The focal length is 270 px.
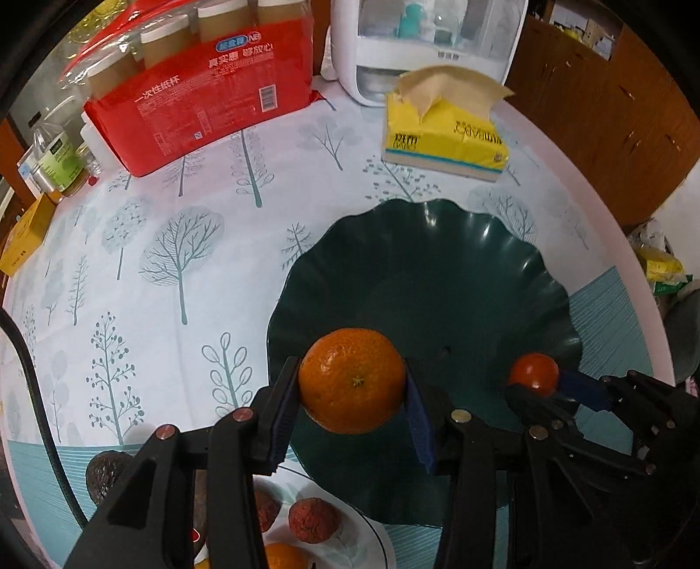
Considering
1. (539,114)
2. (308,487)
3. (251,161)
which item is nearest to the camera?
(308,487)

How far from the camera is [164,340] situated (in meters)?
0.179

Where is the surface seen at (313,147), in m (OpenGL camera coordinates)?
(-0.039, 0.167, -0.268)

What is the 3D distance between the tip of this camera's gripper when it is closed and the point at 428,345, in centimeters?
7.4

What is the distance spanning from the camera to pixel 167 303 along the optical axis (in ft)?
0.626

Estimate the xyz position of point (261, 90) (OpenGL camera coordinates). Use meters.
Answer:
(-0.106, 0.251, -0.244)

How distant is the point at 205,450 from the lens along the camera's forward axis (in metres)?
0.062

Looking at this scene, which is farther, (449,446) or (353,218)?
(353,218)

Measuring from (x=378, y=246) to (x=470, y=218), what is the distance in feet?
0.278

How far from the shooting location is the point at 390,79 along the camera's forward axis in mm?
265

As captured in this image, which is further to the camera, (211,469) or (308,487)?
(308,487)

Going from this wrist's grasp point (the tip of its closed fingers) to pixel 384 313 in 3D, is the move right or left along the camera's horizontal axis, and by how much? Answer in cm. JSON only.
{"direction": "right", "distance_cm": 2.6}

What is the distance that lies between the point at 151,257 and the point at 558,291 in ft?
1.216

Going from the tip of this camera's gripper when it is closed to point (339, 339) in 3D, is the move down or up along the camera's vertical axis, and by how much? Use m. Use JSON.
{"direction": "up", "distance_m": 0.019}

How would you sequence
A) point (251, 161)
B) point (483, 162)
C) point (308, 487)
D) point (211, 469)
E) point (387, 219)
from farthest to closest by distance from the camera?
point (251, 161)
point (483, 162)
point (387, 219)
point (308, 487)
point (211, 469)

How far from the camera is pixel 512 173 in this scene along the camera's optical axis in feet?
0.883

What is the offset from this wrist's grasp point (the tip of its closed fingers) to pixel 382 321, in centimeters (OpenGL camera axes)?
(2.4, 1.8, -5.6)

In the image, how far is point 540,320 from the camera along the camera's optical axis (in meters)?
0.178

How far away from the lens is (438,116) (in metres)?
0.213

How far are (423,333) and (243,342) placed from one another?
129 mm

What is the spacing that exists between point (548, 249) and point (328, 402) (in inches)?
10.75

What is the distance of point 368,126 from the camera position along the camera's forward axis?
289 mm

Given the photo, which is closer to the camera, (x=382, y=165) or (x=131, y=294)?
(x=131, y=294)

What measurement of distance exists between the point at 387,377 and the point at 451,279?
131mm

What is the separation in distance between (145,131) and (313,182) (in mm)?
221

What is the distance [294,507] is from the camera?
0.411 feet

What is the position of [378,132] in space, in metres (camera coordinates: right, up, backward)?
(0.037, 0.200, -0.284)
